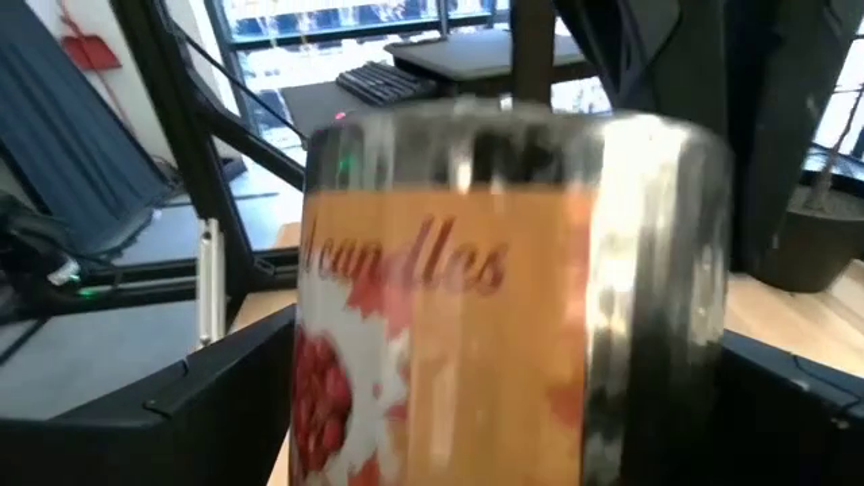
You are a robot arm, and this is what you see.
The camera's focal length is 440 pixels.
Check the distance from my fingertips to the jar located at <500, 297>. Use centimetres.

5.6 centimetres

